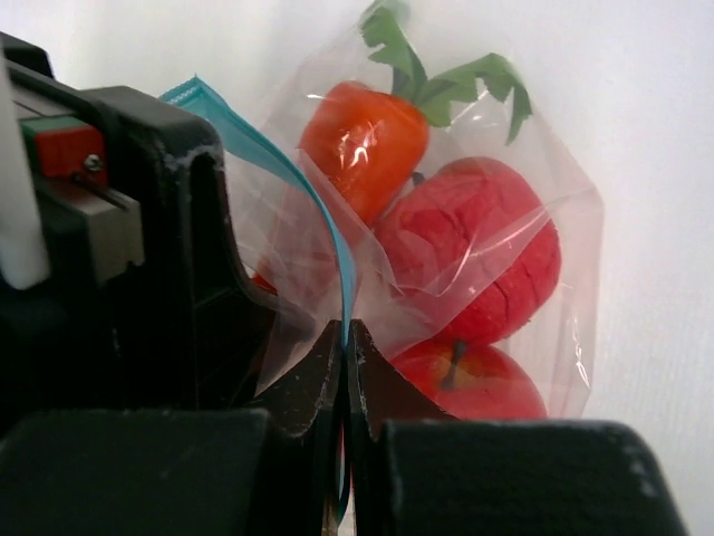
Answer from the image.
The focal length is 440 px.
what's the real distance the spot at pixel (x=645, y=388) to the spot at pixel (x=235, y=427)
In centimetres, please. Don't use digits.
twenty-three centimetres
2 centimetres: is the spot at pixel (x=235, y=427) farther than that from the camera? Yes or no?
yes
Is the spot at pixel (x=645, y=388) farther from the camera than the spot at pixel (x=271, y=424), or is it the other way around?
the spot at pixel (x=645, y=388)
